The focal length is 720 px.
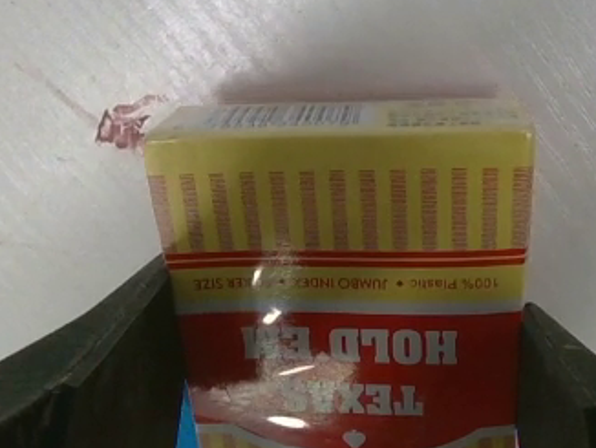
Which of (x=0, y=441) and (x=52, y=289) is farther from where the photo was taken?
(x=52, y=289)

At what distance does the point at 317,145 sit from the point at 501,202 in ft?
0.11

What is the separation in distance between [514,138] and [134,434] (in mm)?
72

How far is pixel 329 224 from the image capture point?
12.5cm

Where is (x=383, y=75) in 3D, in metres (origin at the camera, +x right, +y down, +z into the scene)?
(0.017, -0.030, 0.143)

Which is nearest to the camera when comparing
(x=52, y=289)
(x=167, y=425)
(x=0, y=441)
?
(x=0, y=441)

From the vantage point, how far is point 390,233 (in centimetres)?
12.4

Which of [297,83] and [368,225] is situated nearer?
[368,225]

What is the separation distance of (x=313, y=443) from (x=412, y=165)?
61mm

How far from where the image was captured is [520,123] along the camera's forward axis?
11.7cm

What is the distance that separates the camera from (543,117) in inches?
5.49

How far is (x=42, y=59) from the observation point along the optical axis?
155mm

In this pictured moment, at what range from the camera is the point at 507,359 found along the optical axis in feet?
0.42

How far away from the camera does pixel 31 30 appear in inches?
6.03

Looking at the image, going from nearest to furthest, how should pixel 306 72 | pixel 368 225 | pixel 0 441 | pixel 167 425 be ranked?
pixel 0 441 → pixel 167 425 → pixel 368 225 → pixel 306 72

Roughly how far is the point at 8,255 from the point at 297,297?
8.0 cm

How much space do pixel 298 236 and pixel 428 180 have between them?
25 mm

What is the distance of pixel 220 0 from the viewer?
0.470 feet

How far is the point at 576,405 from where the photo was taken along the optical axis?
0.09 metres

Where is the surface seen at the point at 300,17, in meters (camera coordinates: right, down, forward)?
(0.001, -0.040, 0.141)

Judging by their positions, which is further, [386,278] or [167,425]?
[386,278]

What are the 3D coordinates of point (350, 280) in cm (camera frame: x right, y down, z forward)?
(1.0, 1.0, 12.8)

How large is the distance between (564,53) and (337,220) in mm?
56
